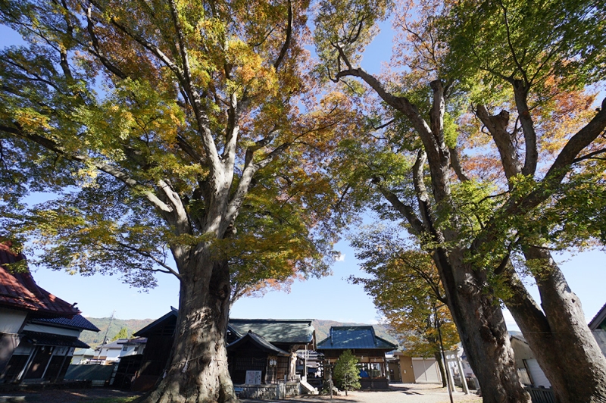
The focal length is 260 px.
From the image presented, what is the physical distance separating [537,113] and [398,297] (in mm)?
8658

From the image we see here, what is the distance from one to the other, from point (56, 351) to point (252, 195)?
13064 mm

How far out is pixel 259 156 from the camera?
1069cm

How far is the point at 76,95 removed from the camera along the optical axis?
7734 millimetres

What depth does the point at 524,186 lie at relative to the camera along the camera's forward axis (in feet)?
15.9

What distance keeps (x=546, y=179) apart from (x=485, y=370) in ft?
13.1

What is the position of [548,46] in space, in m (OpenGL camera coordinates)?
(5.34, 3.37, -5.64)

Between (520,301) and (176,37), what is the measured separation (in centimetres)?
1218

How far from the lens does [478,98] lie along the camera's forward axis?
791 cm

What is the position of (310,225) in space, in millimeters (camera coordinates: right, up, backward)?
(408, -1225, -13320)

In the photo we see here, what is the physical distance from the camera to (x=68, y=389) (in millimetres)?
12273

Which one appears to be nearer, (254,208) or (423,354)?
(254,208)

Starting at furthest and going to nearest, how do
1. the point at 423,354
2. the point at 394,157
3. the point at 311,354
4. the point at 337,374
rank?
the point at 311,354 > the point at 423,354 > the point at 337,374 > the point at 394,157

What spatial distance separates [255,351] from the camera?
1534 cm

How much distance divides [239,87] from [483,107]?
8.11m

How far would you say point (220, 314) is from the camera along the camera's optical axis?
21.4 ft

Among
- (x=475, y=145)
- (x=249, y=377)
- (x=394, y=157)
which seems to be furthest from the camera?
(x=249, y=377)

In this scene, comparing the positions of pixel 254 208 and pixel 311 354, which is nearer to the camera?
pixel 254 208

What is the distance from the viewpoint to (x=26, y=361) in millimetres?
10984

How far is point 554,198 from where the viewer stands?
515cm

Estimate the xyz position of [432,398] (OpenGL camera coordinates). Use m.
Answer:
(6.96, -10.64, -13.98)

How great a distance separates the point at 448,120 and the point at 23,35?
1362cm

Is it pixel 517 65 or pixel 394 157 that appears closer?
pixel 517 65
